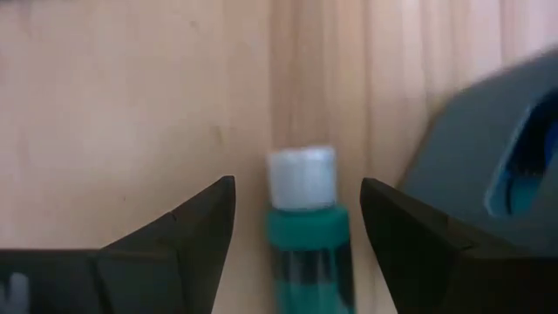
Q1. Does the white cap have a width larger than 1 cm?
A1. Yes.

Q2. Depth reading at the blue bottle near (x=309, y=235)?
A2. The camera is 10.0 cm from the blue bottle near (x=309, y=235).

